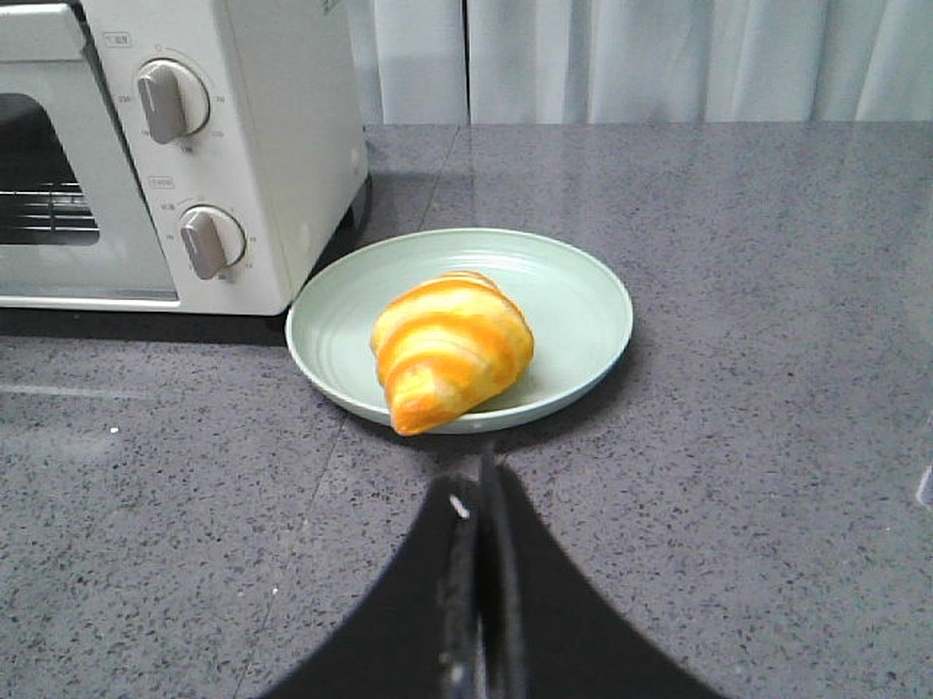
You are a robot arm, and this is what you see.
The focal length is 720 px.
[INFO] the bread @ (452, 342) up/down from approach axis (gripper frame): 5 cm down
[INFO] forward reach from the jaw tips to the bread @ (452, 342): 21 cm
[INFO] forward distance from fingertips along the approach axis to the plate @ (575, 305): 32 cm
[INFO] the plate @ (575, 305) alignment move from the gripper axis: 6 cm right; 7 cm down
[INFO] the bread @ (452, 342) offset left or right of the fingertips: 1 cm left
